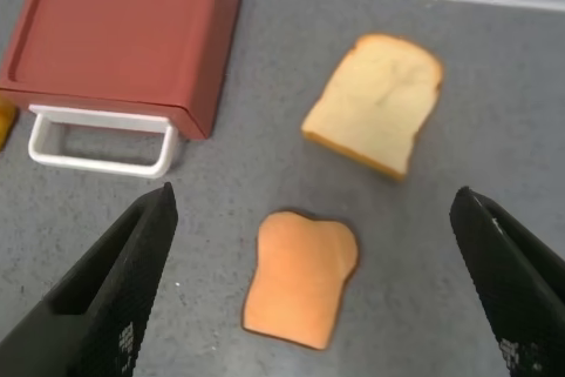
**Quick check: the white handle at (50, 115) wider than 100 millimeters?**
No.

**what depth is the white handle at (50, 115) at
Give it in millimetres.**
Around 383 millimeters.

